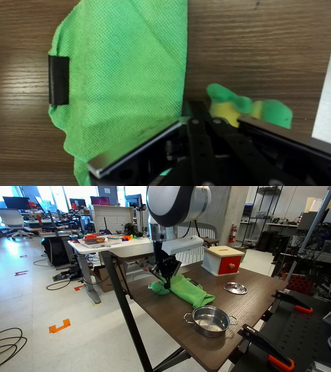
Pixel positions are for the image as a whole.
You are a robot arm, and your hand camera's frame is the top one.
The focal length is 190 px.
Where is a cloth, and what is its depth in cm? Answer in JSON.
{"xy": [124, 71], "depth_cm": 17.1}
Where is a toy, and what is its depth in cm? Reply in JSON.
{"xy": [244, 104], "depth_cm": 15.3}
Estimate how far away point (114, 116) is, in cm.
18.1
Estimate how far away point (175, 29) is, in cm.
15.8
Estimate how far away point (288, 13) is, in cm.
16.3
